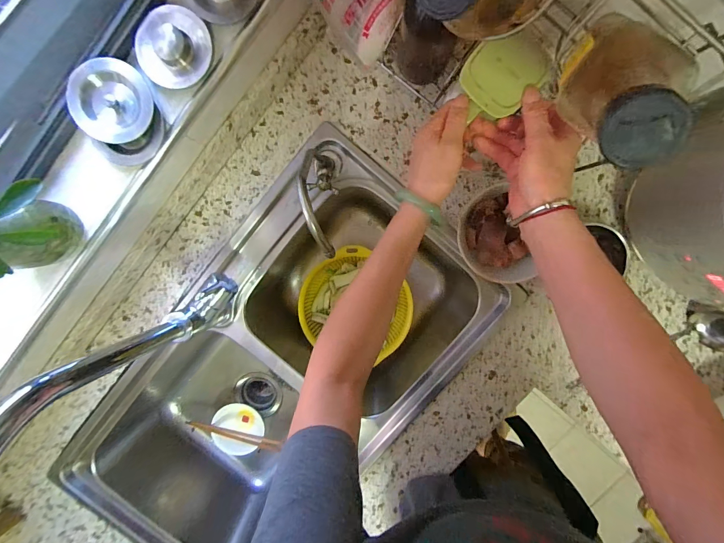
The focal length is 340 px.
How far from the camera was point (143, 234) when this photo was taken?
479 mm

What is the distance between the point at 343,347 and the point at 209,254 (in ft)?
0.978

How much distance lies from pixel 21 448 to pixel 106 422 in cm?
15.3

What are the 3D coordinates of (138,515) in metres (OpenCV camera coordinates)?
(-0.397, 0.433, 0.598)

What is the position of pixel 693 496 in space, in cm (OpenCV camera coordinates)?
(23.6, 16.1, 24.0)

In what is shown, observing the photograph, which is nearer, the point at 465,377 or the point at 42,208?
the point at 42,208

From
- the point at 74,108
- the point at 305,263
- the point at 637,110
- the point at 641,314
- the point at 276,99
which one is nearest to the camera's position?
the point at 637,110

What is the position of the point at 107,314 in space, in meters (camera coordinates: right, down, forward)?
(-0.396, 0.066, 0.524)

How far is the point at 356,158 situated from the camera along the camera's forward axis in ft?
1.633

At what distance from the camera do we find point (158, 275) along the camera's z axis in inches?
20.66

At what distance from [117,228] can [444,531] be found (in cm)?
50.4

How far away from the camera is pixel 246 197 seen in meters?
0.511

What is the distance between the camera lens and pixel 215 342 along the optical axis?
2.429ft

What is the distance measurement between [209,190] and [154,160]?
0.345 ft

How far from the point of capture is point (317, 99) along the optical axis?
0.489m

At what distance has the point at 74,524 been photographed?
58.0 centimetres

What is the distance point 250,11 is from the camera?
381mm

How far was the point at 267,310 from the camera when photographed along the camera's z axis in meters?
0.652

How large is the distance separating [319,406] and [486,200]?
1.059 ft

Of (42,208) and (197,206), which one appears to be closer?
(42,208)

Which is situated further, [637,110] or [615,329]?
[615,329]

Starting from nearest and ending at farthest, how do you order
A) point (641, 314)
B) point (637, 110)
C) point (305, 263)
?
1. point (637, 110)
2. point (641, 314)
3. point (305, 263)

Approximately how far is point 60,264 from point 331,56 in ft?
1.454
